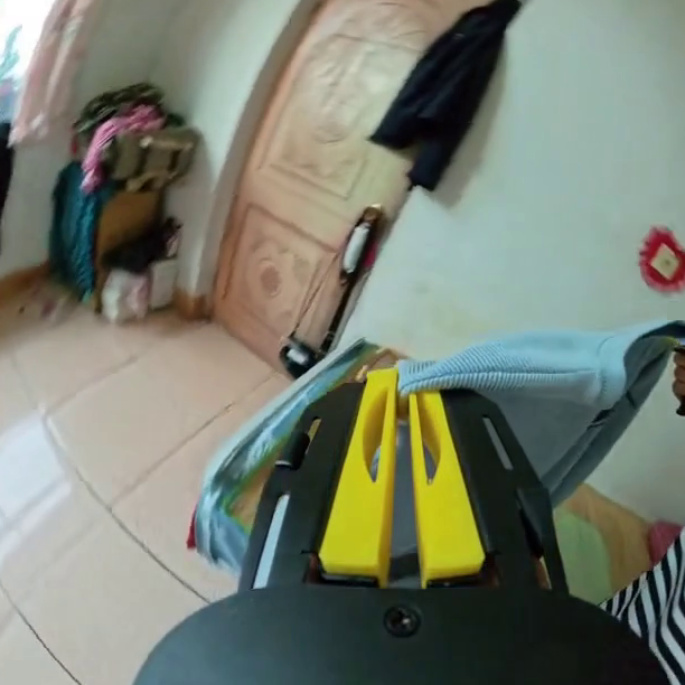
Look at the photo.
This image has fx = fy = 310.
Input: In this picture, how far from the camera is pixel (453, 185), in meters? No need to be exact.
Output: 1.12 meters
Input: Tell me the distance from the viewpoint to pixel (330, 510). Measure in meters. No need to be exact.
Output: 0.07 meters
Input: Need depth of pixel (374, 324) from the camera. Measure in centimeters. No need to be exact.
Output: 145 centimeters
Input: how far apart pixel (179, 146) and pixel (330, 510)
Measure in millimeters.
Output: 1817 millimeters
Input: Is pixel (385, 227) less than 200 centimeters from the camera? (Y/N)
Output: Y
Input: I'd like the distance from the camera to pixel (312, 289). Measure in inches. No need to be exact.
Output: 61 inches
